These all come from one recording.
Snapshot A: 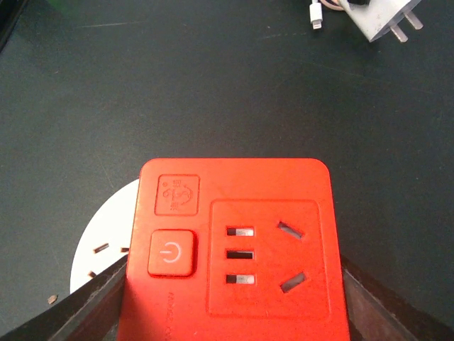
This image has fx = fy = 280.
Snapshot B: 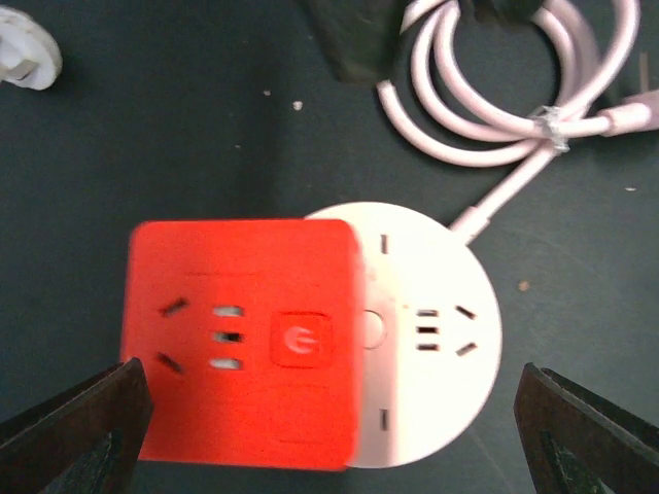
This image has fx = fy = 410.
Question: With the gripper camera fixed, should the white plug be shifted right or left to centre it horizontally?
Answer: left

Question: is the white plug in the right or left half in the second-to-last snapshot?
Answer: right

